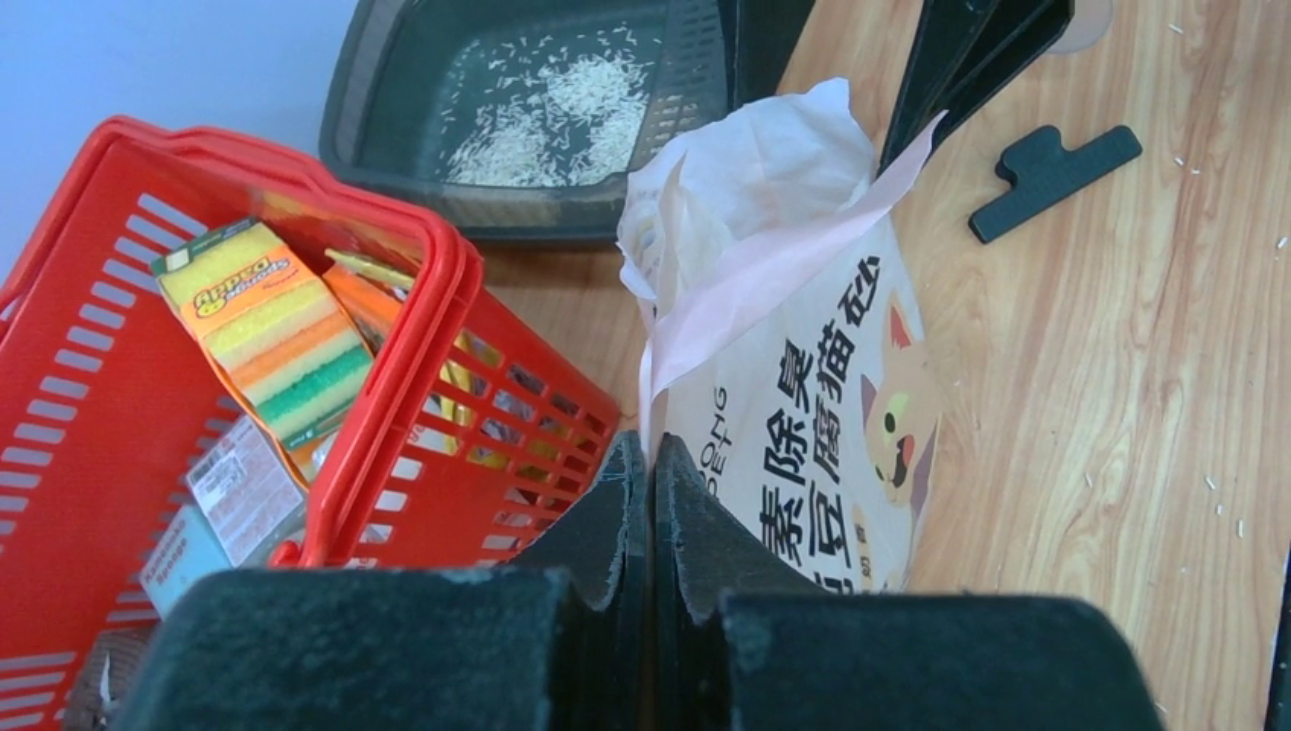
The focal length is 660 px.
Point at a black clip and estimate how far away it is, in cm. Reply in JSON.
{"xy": [1046, 171], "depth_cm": 39.5}
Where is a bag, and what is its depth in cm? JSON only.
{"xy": [786, 376], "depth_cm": 22.0}
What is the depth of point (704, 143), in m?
0.221
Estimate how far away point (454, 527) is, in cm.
33.4
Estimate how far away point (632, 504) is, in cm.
10.2
